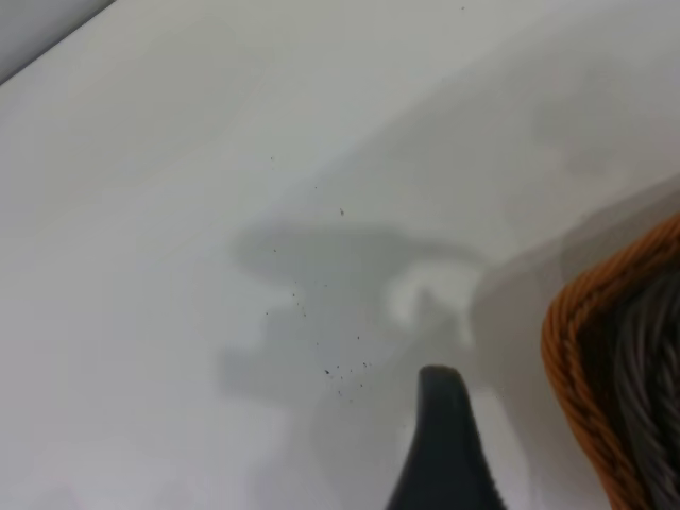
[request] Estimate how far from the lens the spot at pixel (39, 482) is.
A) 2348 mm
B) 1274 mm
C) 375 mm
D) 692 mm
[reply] C
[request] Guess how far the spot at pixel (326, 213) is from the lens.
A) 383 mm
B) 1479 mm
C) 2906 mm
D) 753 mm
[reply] A
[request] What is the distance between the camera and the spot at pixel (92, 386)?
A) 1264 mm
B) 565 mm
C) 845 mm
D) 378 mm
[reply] D
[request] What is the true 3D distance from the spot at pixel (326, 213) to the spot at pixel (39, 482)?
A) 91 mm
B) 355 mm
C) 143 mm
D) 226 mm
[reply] D
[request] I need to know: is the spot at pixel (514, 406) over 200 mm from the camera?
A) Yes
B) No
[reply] A
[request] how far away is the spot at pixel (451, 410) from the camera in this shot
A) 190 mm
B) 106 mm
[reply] B
